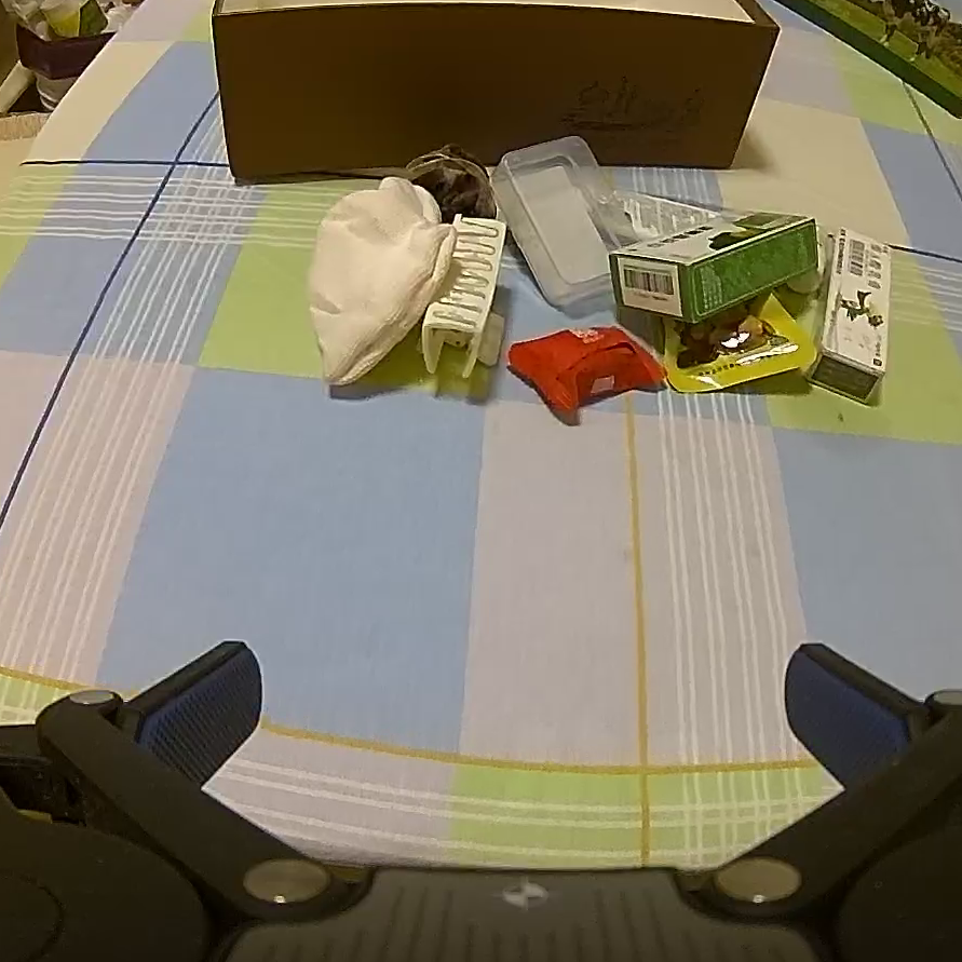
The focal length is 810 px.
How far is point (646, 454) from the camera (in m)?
0.380
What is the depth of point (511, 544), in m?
0.343
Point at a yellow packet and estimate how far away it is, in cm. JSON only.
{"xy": [746, 342], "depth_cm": 40.7}
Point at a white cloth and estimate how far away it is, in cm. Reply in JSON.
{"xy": [380, 265], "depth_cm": 35.9}
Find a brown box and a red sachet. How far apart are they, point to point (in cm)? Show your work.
Brown box: at (380, 25), depth ≈ 39.3 cm
Red sachet: at (572, 366), depth ≈ 37.7 cm
Gap in the image plane ≈ 21.9 cm
Depth gap = 39.3 - 37.7 = 1.6 cm
Total distance = sqrt(gap in the image plane^2 + depth gap^2) = sqrt(21.9^2 + 1.6^2) = 22.0 cm
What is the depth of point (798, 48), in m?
0.672
